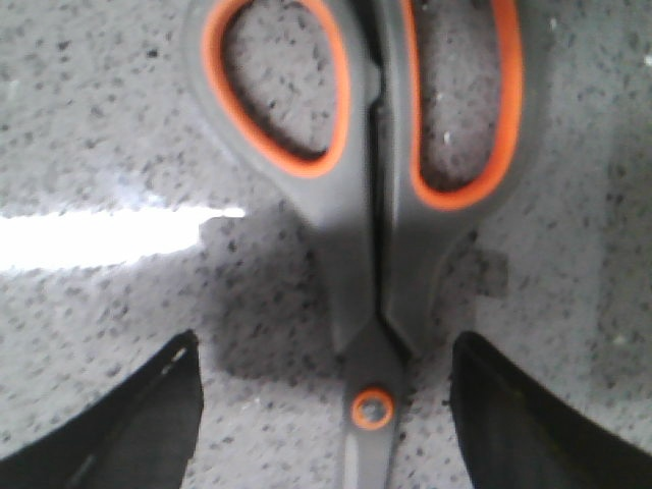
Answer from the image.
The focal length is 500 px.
The distance from the fingertips to the scissors is 0.036 m.
